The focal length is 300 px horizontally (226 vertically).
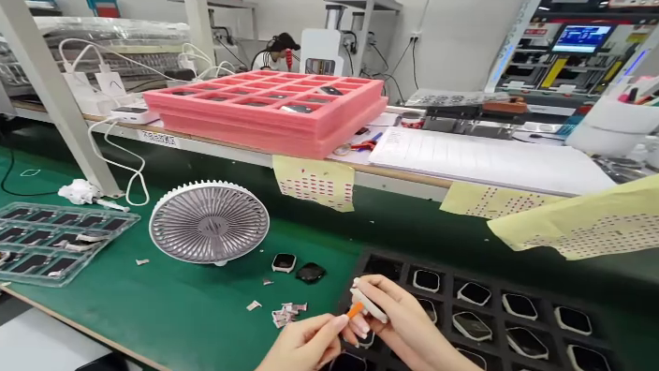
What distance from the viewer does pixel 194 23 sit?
0.782m

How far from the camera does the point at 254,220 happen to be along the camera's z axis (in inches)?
17.17

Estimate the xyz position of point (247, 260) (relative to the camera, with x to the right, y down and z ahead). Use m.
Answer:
(-0.150, 0.182, 0.517)

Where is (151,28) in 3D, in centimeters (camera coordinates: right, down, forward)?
(-46.0, -53.4, 77.4)

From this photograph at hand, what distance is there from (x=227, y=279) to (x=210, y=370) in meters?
0.171

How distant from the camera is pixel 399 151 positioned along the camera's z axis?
0.484m

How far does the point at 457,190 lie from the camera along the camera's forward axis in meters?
0.417

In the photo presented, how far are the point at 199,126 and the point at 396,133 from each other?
34.6 centimetres

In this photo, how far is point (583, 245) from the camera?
40.6 cm

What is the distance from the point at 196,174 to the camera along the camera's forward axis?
116.5 cm

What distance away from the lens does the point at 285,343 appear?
0.267 meters

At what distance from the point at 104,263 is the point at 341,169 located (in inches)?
18.36

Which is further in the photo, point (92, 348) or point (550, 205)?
point (92, 348)

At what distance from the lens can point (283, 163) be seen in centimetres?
48.9

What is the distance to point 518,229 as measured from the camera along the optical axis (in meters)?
0.420

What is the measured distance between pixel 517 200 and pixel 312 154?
0.277 metres

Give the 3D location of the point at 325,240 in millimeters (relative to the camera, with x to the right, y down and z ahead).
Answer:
(-8, 151, 609)

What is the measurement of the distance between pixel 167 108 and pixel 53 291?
0.430m

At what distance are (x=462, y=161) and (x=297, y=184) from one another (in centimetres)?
25.5
